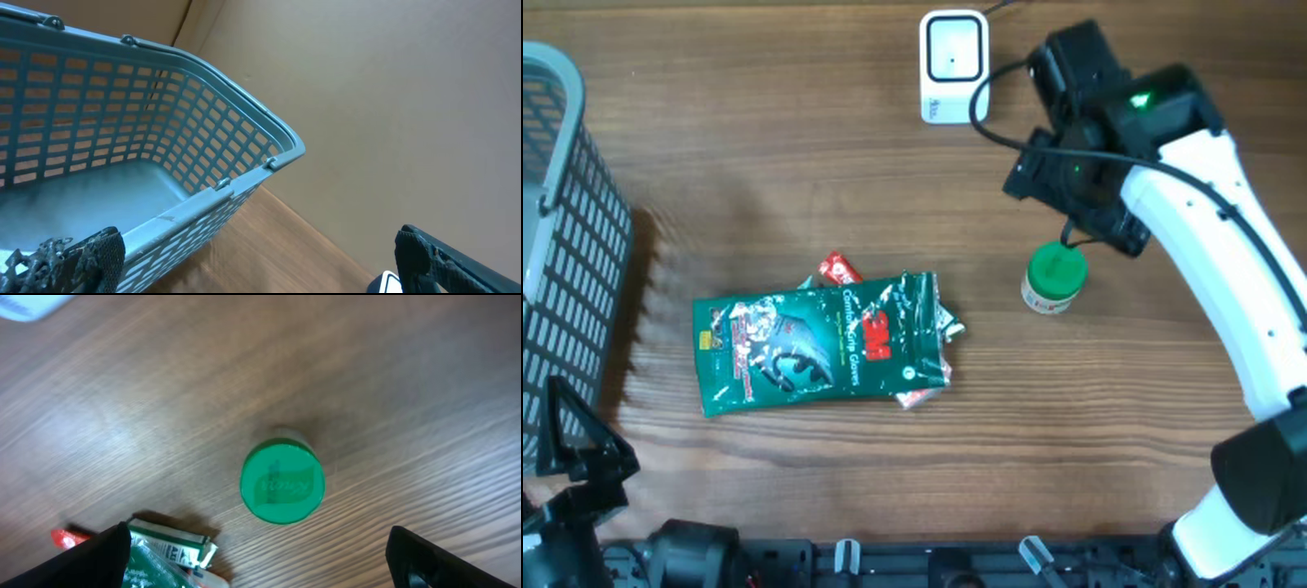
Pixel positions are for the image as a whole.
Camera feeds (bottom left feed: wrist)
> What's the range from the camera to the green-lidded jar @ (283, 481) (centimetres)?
Around 19.7 centimetres.
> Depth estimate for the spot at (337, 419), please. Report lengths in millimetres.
Around 275 millimetres.
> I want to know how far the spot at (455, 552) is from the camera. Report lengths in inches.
Around 11.8 inches.
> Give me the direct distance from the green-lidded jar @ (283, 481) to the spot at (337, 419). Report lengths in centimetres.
Around 11.2 centimetres.
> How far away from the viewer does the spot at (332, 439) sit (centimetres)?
Around 27.9 centimetres.
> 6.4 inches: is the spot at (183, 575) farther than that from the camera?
Yes.
